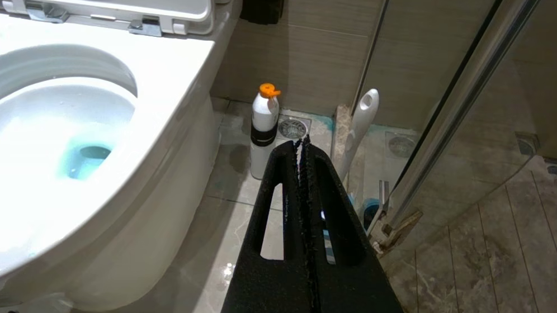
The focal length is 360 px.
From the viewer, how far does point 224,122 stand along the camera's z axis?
104.1cm

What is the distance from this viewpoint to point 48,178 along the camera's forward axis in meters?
0.59

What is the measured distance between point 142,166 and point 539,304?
84.0 cm

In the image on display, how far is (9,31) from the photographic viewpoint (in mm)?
577

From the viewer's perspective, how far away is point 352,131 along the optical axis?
513 millimetres

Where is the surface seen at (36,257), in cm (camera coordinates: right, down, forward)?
(-24.0, 10.0, 34.0)

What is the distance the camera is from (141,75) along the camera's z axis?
528 millimetres

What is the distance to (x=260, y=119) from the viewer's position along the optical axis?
772 mm

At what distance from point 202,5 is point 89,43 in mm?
193

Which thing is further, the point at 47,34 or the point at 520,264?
the point at 520,264

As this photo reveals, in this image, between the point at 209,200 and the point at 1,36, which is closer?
the point at 1,36

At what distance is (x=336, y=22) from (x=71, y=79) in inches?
23.12

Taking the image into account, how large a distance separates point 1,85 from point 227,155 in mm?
520

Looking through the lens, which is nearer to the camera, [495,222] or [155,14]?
[155,14]

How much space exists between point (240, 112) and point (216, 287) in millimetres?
528

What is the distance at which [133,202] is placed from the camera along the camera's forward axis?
0.47 m

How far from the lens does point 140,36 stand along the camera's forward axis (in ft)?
1.92

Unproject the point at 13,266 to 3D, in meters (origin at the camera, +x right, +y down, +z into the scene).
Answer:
(-0.256, 0.106, 0.330)

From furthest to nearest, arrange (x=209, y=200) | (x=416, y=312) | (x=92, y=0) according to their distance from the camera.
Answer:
(x=209, y=200) > (x=416, y=312) > (x=92, y=0)

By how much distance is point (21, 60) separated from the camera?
0.56 meters

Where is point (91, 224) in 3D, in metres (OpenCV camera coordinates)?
(-0.204, 0.074, 0.381)

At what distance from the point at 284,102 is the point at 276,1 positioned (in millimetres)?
318

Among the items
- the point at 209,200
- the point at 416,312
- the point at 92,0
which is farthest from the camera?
the point at 209,200
